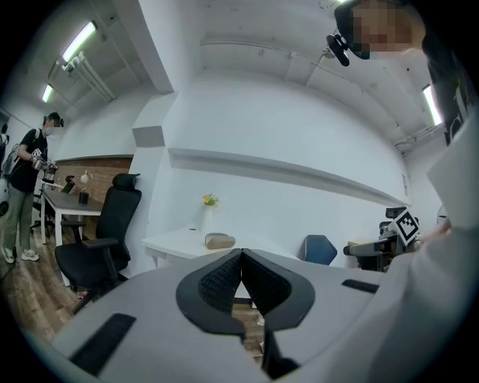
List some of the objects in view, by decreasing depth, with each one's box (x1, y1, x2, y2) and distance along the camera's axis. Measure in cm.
1. blue chair: [303, 235, 338, 266]; 96.2 cm
2. white vase: [199, 205, 216, 235]; 91.6 cm
3. beige bag: [205, 233, 236, 250]; 54.2 cm

